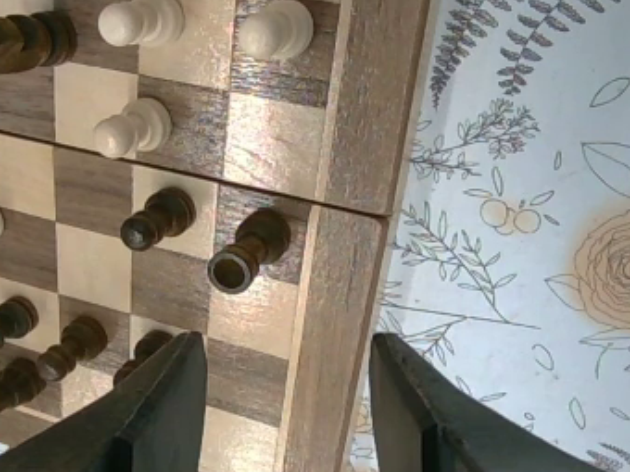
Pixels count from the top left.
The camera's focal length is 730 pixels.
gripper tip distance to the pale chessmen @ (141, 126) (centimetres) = 10.1
